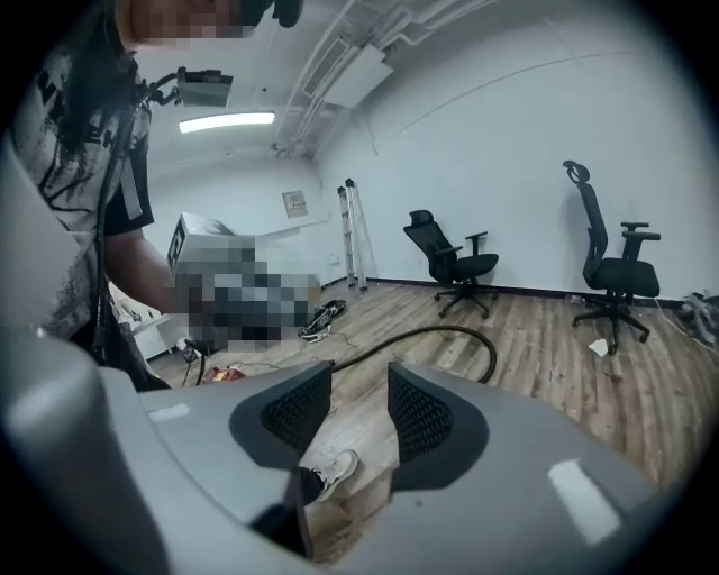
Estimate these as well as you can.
Question: Relative to the camera, is pixel (321,352) farther off than pixel (239,162)? Yes or no?
Answer: No.

Question: From where this photo was taken, how far away is pixel (245,224) (feet)?
Answer: ~8.9 ft.

Question: Give the depth of pixel (344,194) relative to the camera. In feet, please.
Answer: ~9.2 ft.

Question: Length of the straight line joining pixel (394,281) and pixel (321,352) (feet)?
Answer: ~5.7 ft.

Question: i need the depth for pixel (216,361)
In feet, please.
Answer: ~5.5 ft.

Question: Estimate depth: pixel (394,281). In feet, please.
Answer: ~9.1 ft.

Question: Give the depth of pixel (353,277) relative to the camera. In feet, please.
Answer: ~10.8 ft.

Question: Not the pixel distance, the real one: how far is pixel (344,194) from pixel (353,277) (feet)?
Answer: ~5.0 ft.

